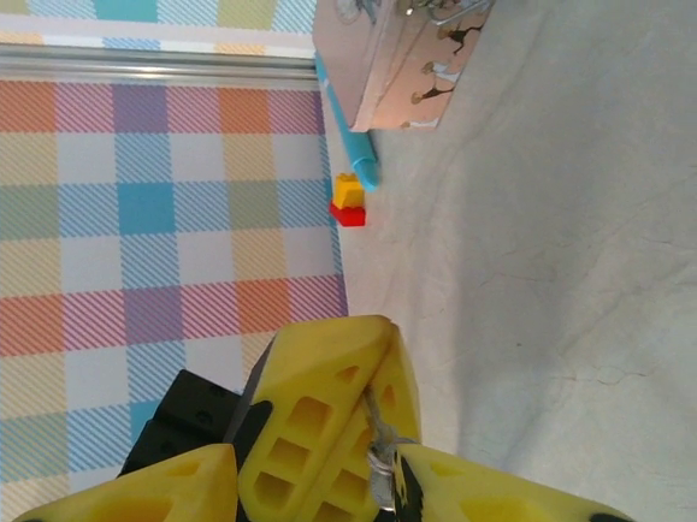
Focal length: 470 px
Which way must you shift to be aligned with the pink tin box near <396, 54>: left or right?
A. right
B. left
A. right
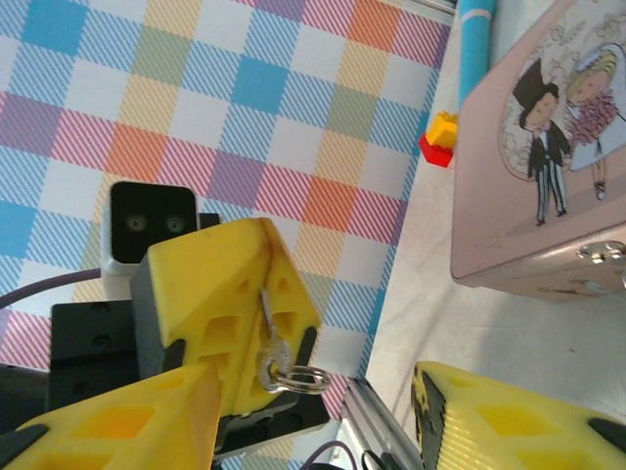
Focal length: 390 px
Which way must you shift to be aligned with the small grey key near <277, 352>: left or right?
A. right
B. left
B. left
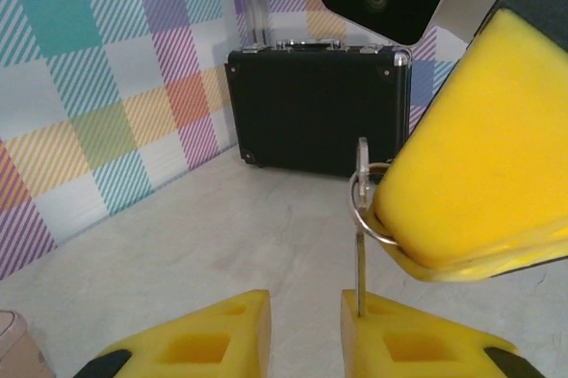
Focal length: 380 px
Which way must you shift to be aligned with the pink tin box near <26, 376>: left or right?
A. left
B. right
A. left
